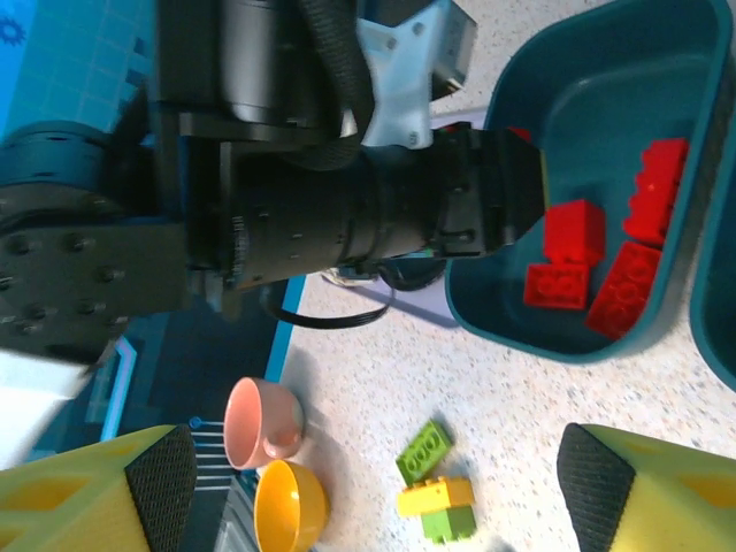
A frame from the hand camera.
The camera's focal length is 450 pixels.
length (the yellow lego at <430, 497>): 0.068 m
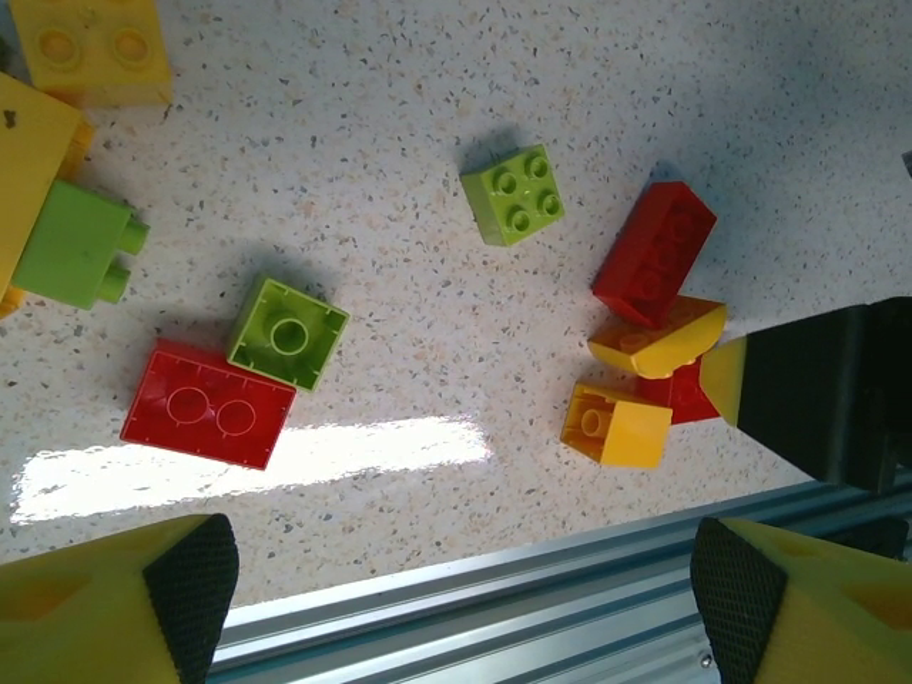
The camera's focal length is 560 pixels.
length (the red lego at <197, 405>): 0.047 m
